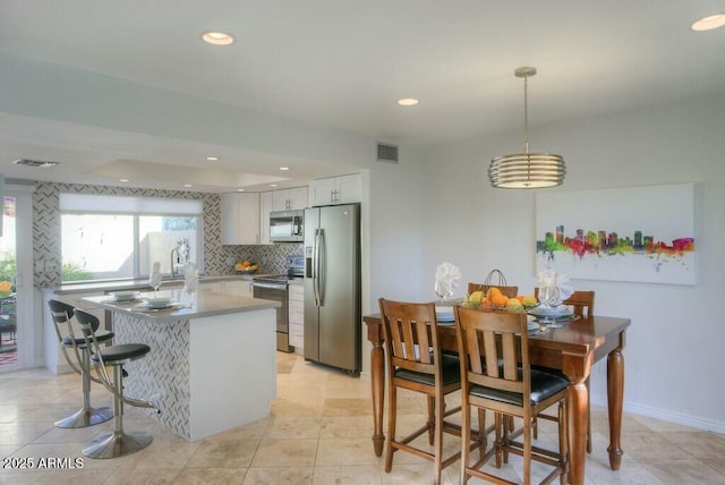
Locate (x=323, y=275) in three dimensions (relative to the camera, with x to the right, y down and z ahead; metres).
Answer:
(-0.43, 0.36, 4.93)

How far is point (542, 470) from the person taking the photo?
284 cm

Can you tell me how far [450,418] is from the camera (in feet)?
12.2

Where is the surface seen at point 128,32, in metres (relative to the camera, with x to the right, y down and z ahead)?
(-1.18, -1.06, 2.28)

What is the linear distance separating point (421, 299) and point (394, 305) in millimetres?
2543

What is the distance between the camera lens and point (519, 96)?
3.37 metres

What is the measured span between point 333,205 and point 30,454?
3230mm

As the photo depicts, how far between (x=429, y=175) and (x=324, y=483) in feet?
11.4

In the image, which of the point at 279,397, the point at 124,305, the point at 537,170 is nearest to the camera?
the point at 537,170

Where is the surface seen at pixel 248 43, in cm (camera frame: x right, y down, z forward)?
(-61, -106, 241)

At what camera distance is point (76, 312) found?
10.0 ft

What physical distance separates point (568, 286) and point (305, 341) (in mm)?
3219

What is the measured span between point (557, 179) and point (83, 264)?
5.59 meters

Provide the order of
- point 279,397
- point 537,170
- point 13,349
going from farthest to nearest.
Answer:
point 13,349 > point 279,397 > point 537,170

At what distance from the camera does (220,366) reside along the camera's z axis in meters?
3.41

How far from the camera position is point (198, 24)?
7.21 feet

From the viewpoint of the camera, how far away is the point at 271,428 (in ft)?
11.4

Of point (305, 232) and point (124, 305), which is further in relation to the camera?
point (305, 232)

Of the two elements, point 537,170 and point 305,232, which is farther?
point 305,232

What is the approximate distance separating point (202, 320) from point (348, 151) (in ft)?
6.84

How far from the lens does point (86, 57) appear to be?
102 inches

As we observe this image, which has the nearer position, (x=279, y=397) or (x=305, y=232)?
(x=279, y=397)

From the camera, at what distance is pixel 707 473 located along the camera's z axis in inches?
110
